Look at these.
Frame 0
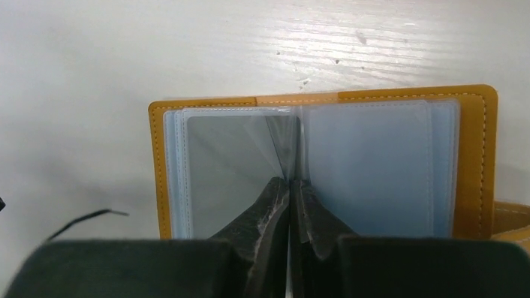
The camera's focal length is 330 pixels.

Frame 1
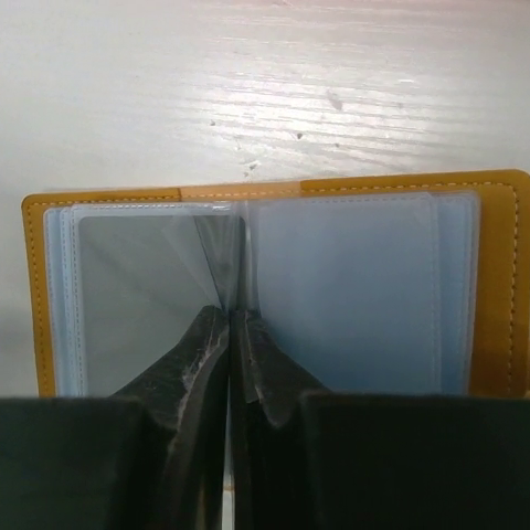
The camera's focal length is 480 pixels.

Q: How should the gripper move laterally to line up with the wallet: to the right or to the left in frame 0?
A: right
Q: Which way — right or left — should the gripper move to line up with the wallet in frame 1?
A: right
